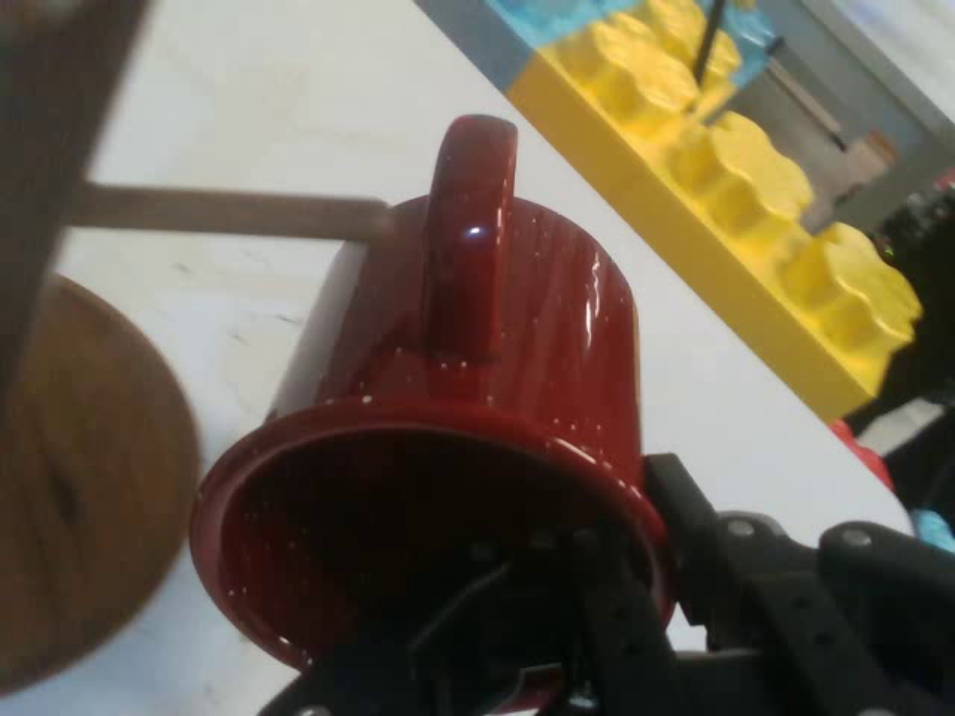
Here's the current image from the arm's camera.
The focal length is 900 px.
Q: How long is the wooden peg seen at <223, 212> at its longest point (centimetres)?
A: 6.1
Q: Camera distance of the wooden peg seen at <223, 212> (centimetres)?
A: 19.1
